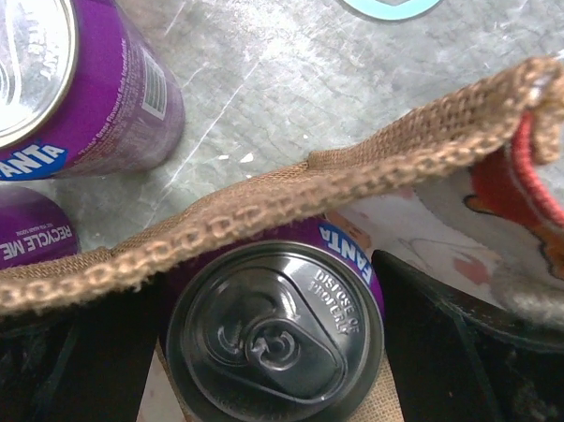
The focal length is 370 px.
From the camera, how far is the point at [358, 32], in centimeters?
19.6
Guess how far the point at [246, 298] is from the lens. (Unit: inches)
3.5
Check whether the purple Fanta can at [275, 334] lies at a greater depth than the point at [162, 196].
Nope
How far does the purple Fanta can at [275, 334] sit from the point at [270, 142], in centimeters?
12.9
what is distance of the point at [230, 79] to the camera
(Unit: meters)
0.192
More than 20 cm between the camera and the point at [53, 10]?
Nope
